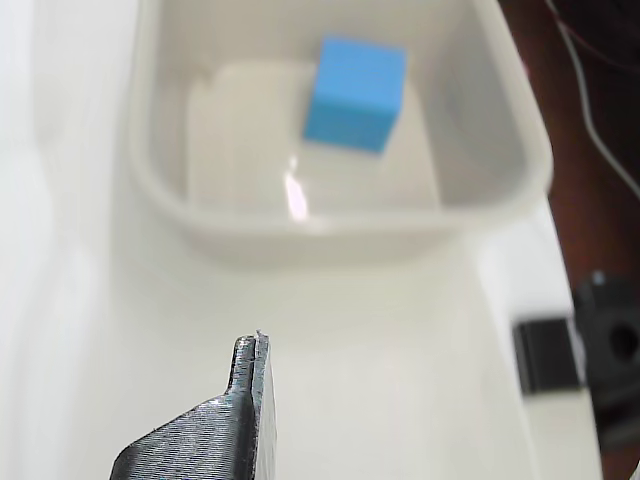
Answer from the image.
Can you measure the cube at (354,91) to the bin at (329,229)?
0.113 m
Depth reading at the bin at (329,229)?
0.310 m
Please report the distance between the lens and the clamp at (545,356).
0.376 m
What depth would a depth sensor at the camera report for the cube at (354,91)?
0.389 m
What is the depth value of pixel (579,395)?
0.375 m
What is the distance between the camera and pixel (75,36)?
0.429 m
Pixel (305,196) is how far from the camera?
0.399 m
